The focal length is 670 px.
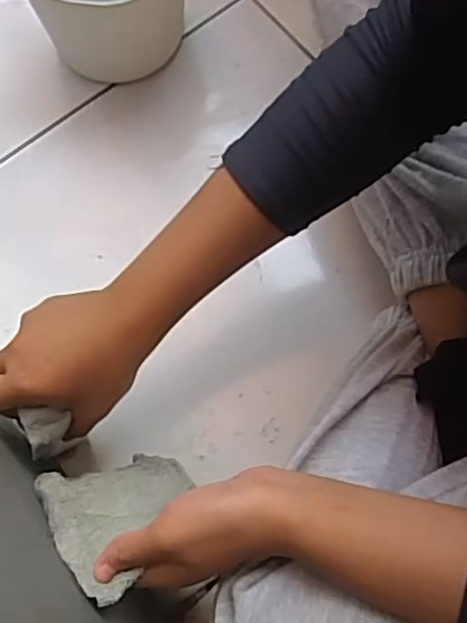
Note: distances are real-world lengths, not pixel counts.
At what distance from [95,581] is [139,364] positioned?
0.13 meters

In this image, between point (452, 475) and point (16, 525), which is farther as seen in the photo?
point (452, 475)

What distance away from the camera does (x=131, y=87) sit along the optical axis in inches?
24.55

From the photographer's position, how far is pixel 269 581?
0.35 m

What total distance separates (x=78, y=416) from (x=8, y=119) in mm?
336

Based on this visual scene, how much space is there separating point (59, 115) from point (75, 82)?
0.110ft

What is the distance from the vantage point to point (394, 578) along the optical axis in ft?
1.07

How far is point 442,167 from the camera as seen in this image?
17.69 inches

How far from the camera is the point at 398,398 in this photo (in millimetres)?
438

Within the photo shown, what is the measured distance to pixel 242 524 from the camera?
0.34 m

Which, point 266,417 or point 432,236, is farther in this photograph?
point 266,417

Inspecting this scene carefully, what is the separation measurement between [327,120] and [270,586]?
0.816 ft

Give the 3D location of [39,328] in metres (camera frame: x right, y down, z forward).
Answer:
(-0.124, 0.011, 0.423)

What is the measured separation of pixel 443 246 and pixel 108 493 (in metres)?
0.27

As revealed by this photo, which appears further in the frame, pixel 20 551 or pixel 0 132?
pixel 0 132

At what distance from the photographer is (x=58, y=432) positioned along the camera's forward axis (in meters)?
0.43

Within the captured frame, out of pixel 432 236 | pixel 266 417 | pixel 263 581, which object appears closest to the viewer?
pixel 263 581

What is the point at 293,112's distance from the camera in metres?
0.37

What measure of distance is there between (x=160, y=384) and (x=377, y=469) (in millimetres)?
217

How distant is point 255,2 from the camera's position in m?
0.65

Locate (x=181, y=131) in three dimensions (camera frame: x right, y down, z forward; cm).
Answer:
(-4.7, -16.3, 61.4)

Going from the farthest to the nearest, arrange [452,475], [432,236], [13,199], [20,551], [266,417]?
[13,199] → [266,417] → [432,236] → [452,475] → [20,551]

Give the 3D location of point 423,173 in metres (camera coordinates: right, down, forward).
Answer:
(0.126, -0.091, 0.451)
